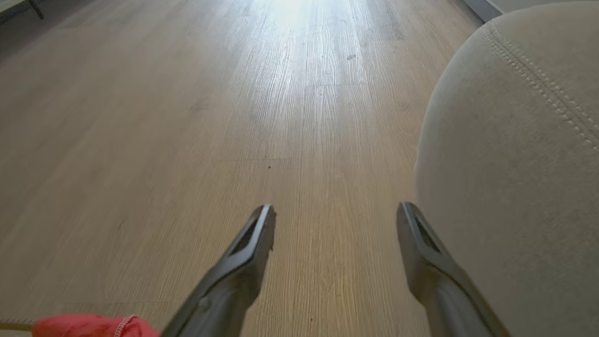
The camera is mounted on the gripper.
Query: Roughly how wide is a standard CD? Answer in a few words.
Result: About 12 centimetres
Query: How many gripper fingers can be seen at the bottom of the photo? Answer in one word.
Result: Two
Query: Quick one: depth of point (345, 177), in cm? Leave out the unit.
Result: 60.3
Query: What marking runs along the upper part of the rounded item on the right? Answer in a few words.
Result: A line of stitching
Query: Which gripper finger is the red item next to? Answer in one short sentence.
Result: The red item is next to the left gripper finger.
